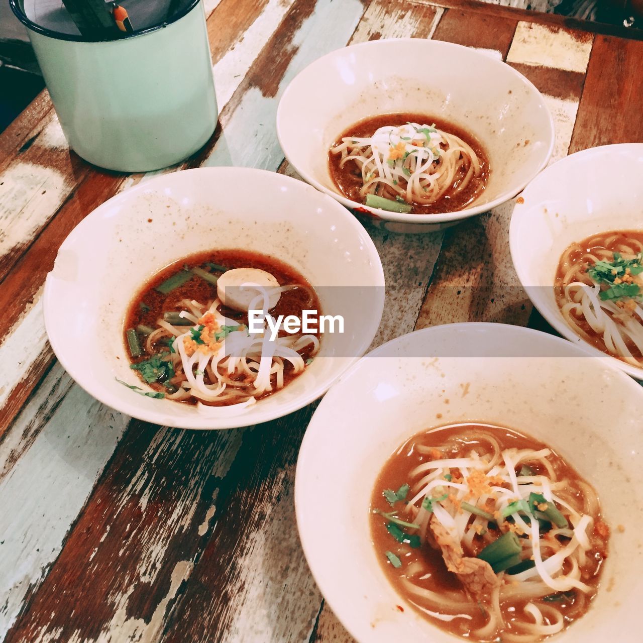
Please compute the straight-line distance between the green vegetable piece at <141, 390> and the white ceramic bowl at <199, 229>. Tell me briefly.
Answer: Estimated: 93 mm.
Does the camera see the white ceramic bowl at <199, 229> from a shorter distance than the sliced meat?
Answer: no
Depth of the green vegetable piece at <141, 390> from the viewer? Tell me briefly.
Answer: Its depth is about 345 mm.
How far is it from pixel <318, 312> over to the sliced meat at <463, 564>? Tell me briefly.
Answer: Estimated: 130 mm.
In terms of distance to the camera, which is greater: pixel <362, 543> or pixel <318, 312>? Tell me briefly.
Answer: Probably pixel <318, 312>.
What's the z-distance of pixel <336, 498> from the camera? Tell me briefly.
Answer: 318 mm, roughly.
